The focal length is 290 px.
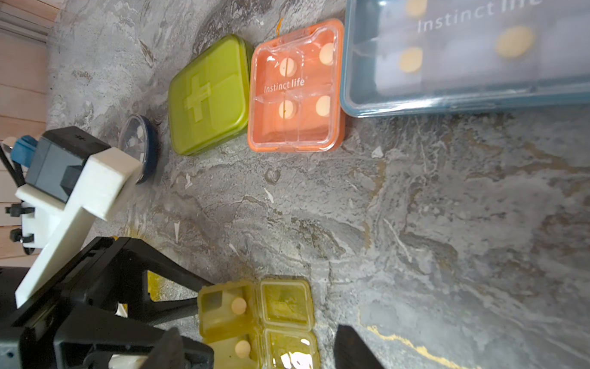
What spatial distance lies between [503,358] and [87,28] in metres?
0.645

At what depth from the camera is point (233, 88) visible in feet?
0.676

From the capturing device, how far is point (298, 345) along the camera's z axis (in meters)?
0.189

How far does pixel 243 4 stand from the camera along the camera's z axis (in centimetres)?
23.3

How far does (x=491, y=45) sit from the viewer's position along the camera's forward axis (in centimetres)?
12.0

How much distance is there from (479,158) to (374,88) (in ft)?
0.181

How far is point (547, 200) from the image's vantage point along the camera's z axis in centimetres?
12.7

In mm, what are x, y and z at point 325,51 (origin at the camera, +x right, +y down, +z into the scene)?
(16, -70, 166)

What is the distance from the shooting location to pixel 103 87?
1.354 feet

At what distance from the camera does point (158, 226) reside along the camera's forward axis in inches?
11.92

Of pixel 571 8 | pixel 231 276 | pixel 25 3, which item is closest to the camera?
pixel 571 8

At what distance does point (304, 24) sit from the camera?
0.645 feet

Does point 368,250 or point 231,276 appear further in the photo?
point 231,276

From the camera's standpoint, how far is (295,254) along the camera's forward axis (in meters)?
0.196

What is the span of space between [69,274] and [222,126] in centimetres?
13.4

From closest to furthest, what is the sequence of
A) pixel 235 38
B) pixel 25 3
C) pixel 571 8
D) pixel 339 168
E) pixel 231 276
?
pixel 571 8
pixel 339 168
pixel 235 38
pixel 231 276
pixel 25 3

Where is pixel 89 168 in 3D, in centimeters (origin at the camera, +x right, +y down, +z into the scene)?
(-10.9, -0.8, 14.1)

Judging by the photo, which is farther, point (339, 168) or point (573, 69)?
point (339, 168)

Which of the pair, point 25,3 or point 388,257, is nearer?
point 388,257

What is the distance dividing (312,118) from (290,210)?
61 mm

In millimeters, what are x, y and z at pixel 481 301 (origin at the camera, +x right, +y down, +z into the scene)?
(81, 48, 138)

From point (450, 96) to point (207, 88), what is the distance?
0.167 meters

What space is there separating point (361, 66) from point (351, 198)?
0.221 feet
